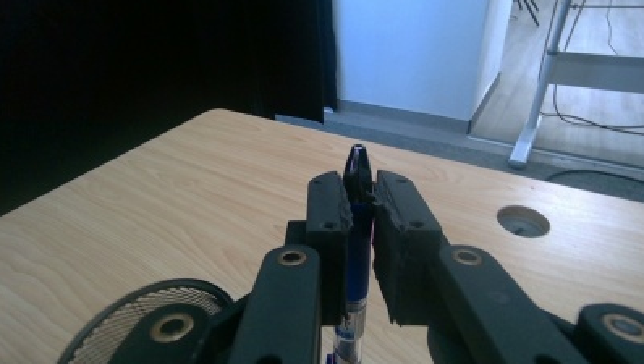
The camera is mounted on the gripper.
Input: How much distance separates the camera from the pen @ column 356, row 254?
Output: Roughly 9.6 cm from the viewpoint.
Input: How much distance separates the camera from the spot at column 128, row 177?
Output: Roughly 49.7 cm from the viewpoint.
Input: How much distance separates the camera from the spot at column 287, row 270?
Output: Roughly 6.6 cm from the viewpoint.
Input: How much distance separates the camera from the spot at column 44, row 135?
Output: Roughly 103.6 cm from the viewpoint.
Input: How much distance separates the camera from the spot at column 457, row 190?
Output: Roughly 41.5 cm from the viewpoint.
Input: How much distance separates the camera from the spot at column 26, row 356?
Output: Roughly 28.5 cm from the viewpoint.
